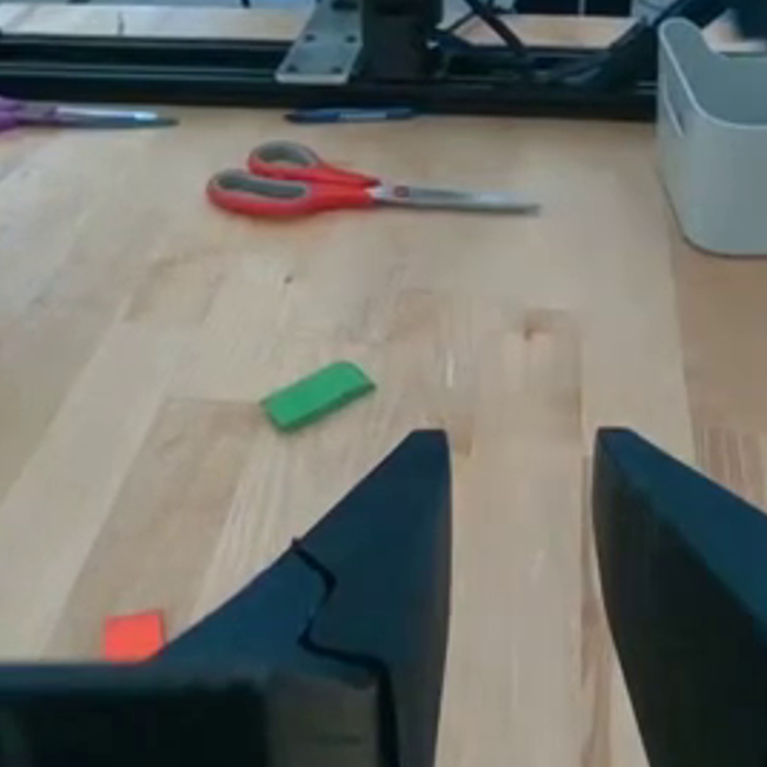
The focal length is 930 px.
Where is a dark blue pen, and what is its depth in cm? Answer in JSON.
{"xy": [333, 115], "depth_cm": 63.0}
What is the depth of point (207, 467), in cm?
39.0
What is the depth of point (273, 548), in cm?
35.7
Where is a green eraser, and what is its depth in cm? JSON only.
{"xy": [321, 393], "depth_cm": 41.6}
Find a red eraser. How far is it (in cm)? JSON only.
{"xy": [130, 631], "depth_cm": 32.5}
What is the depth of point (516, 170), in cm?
57.5
